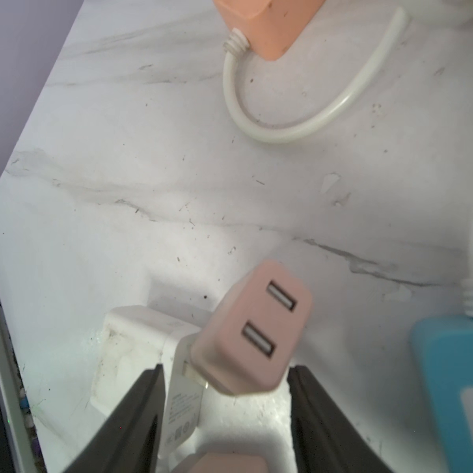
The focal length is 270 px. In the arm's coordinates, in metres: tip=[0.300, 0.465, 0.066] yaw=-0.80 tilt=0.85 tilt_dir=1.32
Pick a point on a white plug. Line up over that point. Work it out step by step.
White plug: pixel (144, 339)
Spot straight below the gripper: (224, 382)
Offset right in the picture ≈ -0.057 m
Offset up in the picture ≈ 0.008 m
Picture right, in the arm's axes = (cos(yaw), sin(yaw)) = (cos(-0.80), sin(-0.80)) = (0.697, -0.717)
Picture up, in the arm's axes = (-sin(yaw), cos(yaw)) = (0.717, 0.697)
Move = offset right × picture right + offset up × picture up = -0.057 × (0.697, -0.717) + 0.008 × (0.717, 0.697) = (-0.034, 0.046) m
New position = tip + move = (0.300, 0.465) + (-0.034, 0.046) = (0.266, 0.511) m
Length of the move = √((-0.034)² + 0.046²) = 0.057 m
Lined up to begin with (within 0.02 m)? 0.057 ≥ 0.02, so no
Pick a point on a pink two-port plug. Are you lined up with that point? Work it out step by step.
Pink two-port plug: pixel (251, 335)
Spot straight below the gripper: (224, 382)
Offset right in the picture ≈ 0.013 m
Offset up in the picture ≈ 0.016 m
Picture right, in the arm's axes = (cos(yaw), sin(yaw)) = (cos(-0.80), sin(-0.80)) = (0.697, -0.717)
Picture up, in the arm's axes = (-sin(yaw), cos(yaw)) = (0.717, 0.697)
Move = offset right × picture right + offset up × picture up = 0.013 × (0.697, -0.717) + 0.016 × (0.717, 0.697) = (0.021, 0.002) m
New position = tip + move = (0.300, 0.465) + (0.021, 0.002) = (0.321, 0.467) m
Length of the move = √(0.021² + 0.002²) = 0.021 m
Lined up (within 0.02 m)? 0.021 ≥ 0.02, so no
